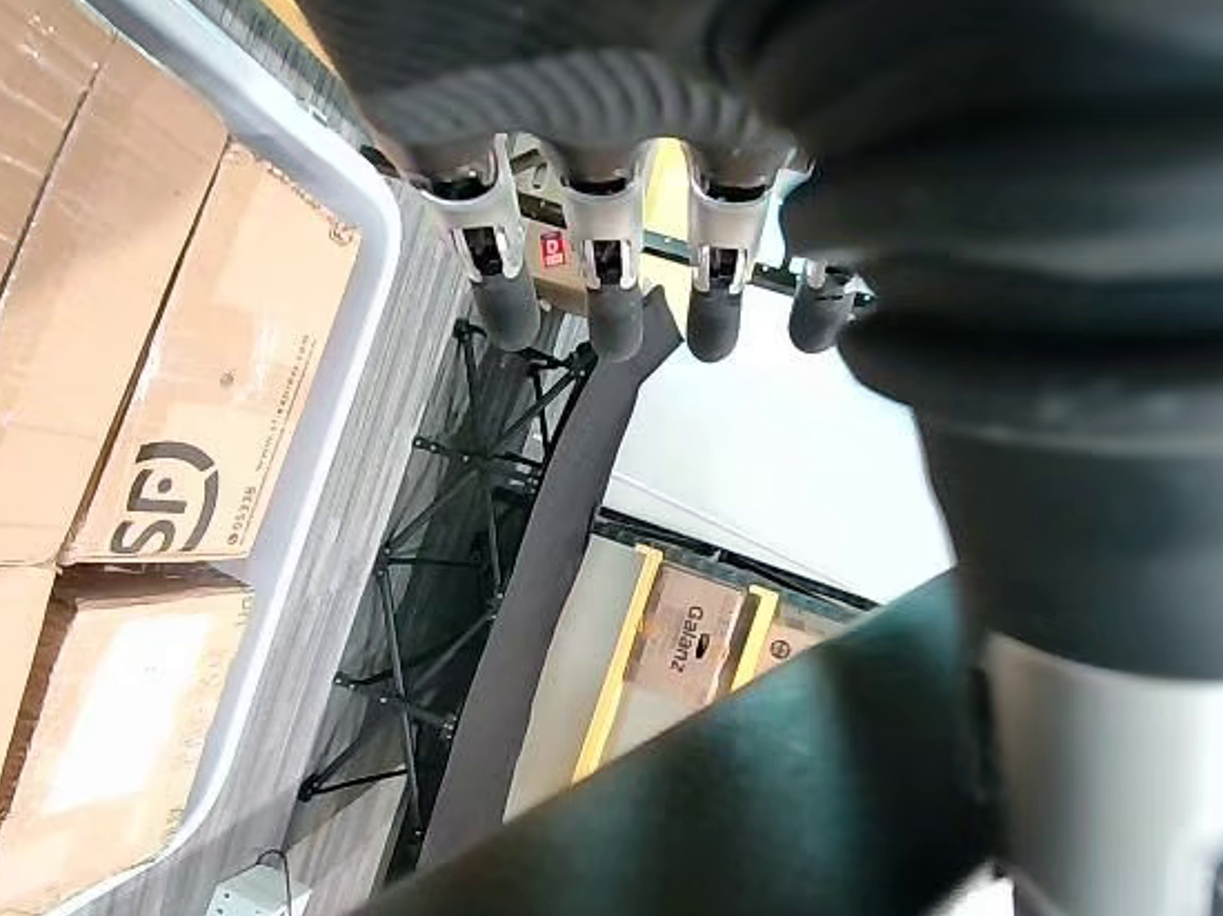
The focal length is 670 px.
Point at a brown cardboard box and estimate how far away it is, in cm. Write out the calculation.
Pixel: (138, 645)
Edge pixels: (58, 901), (160, 572)
Apparent span = √((160 − 58)² + (901 − 572)²) = 344 px
True span ≈ 21.2 cm
Distance = focal length × true span / apparent span = 670 × 21.2 / 344 = 41.3 cm
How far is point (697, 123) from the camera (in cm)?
8.7
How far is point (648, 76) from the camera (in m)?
0.077
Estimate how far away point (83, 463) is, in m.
0.344
